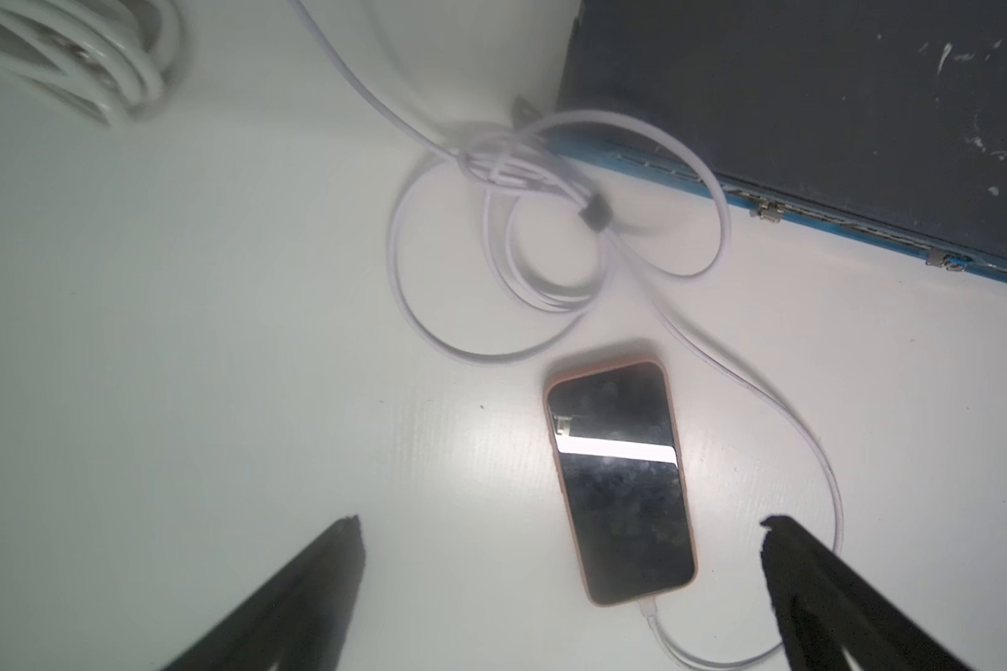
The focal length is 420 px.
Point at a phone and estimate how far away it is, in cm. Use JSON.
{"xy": [609, 412], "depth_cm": 24.3}
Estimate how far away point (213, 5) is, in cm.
20.0
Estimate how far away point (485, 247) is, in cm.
22.8
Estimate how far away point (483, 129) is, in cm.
21.9
